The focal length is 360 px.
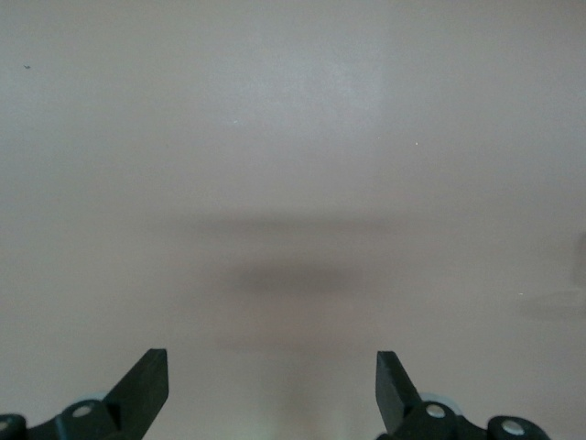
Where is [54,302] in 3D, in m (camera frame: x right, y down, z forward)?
(-0.412, 0.135, 0.601)

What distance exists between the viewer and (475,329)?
601mm

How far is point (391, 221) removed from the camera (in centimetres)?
56.1

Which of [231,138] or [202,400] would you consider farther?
[202,400]

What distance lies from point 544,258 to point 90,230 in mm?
739

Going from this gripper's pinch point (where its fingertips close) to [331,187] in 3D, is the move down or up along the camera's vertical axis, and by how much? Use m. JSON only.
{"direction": "up", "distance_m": 0.119}

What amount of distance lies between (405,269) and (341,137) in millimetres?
236

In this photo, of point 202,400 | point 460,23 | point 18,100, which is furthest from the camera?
point 202,400

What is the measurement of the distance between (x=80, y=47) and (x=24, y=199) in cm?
25.4

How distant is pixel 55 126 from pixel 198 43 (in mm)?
253

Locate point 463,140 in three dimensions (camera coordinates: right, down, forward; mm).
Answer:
(253, -125, 532)

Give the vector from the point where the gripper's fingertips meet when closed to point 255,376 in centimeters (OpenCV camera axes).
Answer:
(-6.2, 20.7, 46.2)

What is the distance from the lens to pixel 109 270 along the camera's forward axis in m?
0.59

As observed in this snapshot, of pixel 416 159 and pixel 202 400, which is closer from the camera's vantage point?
pixel 416 159

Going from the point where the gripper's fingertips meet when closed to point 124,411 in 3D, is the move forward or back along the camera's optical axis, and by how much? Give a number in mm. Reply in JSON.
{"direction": "back", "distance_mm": 49}

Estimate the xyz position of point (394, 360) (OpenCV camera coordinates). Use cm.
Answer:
(3.9, 5.4, 14.0)

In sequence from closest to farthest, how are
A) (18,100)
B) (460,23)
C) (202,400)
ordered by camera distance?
(460,23), (18,100), (202,400)

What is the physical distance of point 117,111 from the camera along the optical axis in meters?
0.53

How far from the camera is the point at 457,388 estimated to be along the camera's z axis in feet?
2.06

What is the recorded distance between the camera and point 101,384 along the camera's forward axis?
637mm

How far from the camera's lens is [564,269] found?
1.885ft

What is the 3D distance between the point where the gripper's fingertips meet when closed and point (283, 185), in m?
0.41

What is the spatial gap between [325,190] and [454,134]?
21.0 centimetres

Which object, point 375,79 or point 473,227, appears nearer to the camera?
point 375,79

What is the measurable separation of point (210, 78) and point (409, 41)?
292mm

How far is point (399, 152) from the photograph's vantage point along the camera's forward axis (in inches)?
21.15

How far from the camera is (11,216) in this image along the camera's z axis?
568 millimetres
